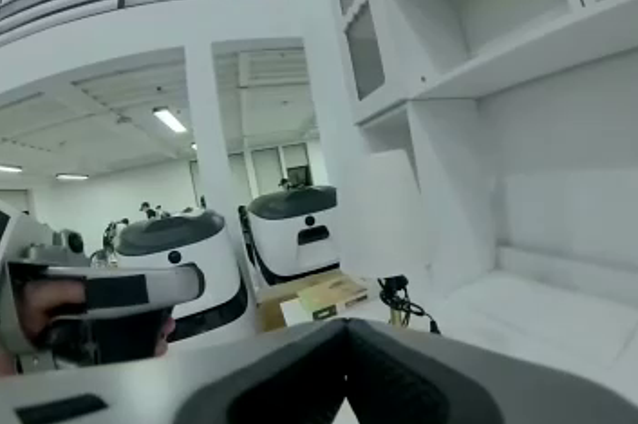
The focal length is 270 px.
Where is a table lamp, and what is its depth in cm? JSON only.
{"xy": [384, 240], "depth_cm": 36.6}
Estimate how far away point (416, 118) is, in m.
0.62
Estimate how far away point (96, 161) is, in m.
3.85
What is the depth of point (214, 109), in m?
2.01
